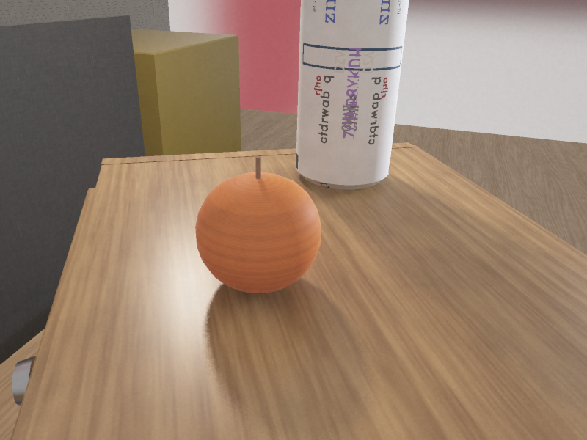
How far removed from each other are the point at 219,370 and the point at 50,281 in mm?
891

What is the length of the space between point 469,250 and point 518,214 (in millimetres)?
71

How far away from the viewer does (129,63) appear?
109.2 cm

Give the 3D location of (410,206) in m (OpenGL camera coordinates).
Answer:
(0.080, 0.009, -0.335)

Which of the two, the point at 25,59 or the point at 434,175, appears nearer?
the point at 434,175

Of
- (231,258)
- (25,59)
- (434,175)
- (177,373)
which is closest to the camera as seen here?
(177,373)

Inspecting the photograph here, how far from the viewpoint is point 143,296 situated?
0.763ft

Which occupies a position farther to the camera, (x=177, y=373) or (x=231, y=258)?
(x=231, y=258)

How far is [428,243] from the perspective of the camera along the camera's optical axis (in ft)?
0.94

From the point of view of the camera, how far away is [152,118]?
4.372 feet

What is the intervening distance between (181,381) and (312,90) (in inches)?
8.60

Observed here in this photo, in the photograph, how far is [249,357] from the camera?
0.20 metres

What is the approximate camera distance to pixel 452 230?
0.30 metres

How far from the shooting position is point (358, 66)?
316 millimetres

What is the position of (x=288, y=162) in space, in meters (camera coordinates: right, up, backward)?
(-0.004, 0.048, -0.411)

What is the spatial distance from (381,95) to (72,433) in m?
0.26

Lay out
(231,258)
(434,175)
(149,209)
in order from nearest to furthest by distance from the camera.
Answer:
1. (231,258)
2. (149,209)
3. (434,175)

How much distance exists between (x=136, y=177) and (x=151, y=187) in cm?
2.4

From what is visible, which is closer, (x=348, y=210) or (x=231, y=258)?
(x=231, y=258)

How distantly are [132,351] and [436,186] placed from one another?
256mm

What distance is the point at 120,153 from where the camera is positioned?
1111 millimetres

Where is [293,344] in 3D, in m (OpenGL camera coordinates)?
(0.000, -0.052, -0.205)

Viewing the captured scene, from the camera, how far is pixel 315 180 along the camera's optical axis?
358mm
